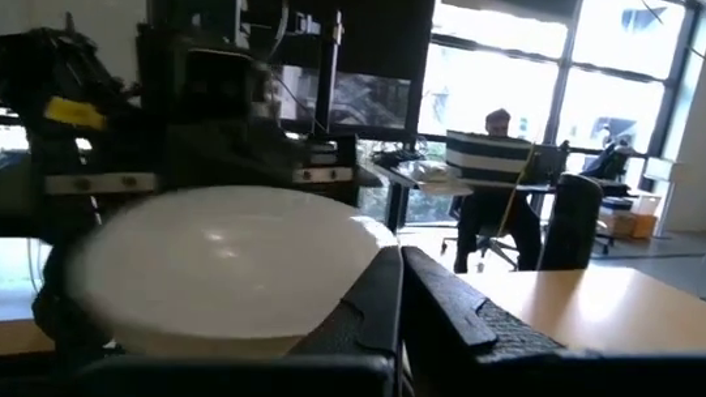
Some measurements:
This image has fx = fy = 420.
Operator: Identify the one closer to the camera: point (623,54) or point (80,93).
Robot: point (80,93)
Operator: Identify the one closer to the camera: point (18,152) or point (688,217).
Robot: point (18,152)
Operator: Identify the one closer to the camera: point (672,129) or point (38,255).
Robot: point (38,255)
